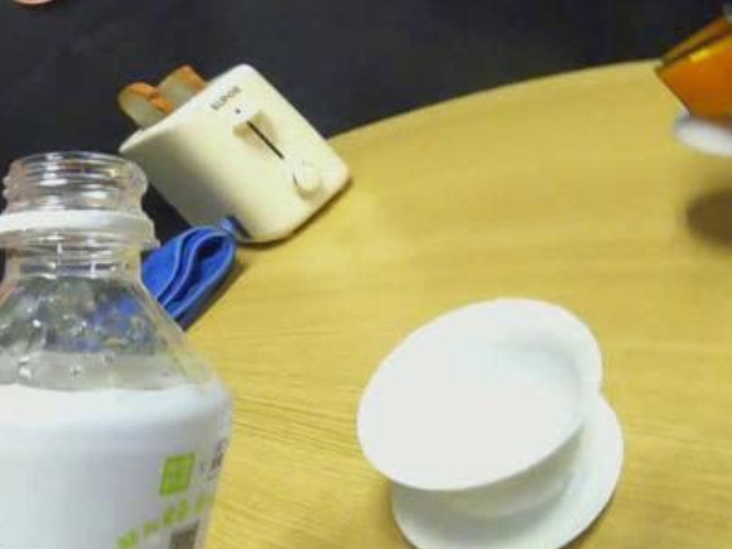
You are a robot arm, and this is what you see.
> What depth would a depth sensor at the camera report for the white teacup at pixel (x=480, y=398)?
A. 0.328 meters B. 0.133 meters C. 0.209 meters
C
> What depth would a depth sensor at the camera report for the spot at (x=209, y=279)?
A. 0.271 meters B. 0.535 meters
B
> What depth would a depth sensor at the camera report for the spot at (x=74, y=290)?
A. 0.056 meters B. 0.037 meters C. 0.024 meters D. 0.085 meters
D
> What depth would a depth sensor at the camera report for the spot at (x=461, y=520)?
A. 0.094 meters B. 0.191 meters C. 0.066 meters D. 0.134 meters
B
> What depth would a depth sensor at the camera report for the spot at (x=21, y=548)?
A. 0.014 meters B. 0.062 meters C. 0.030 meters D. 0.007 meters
B
